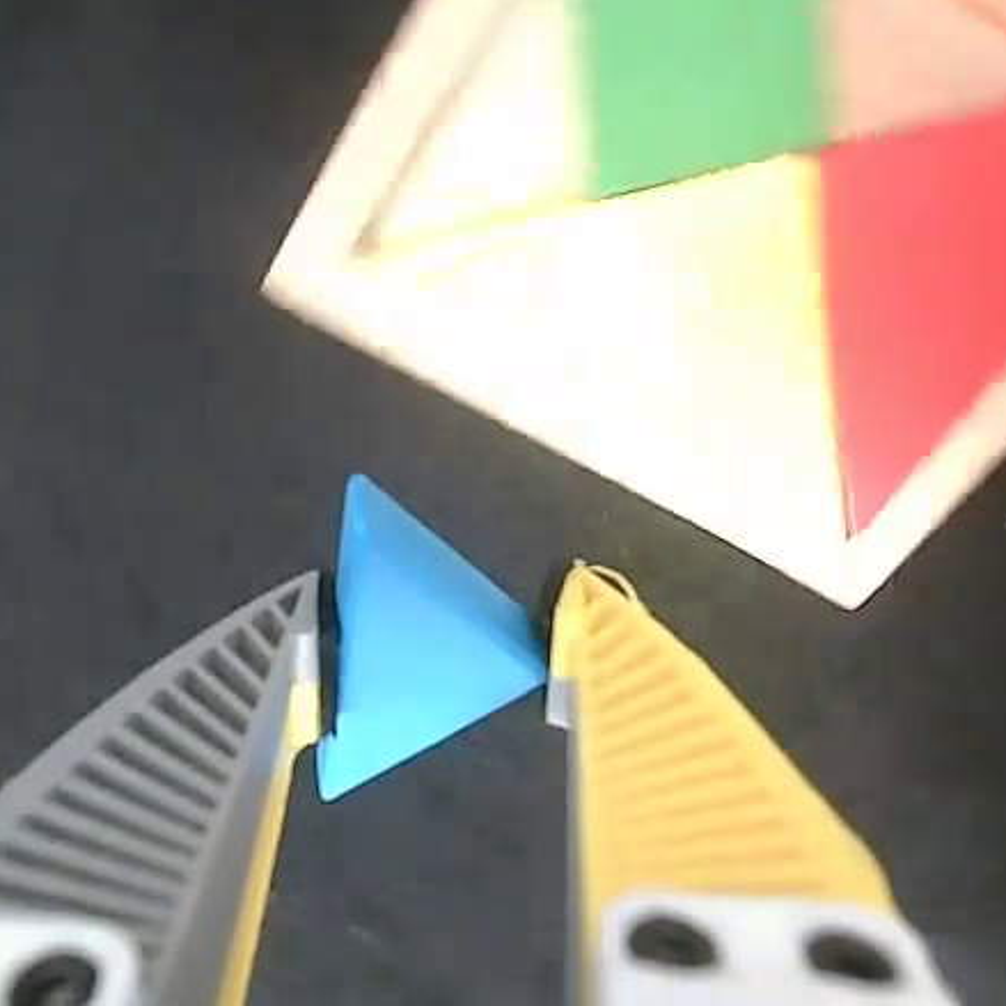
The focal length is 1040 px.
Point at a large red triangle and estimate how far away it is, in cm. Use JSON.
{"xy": [963, 225], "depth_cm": 16.3}
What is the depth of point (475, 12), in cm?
15.5
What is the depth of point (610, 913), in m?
0.076
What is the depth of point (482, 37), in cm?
15.6
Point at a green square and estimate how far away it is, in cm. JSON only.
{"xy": [700, 53], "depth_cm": 15.5}
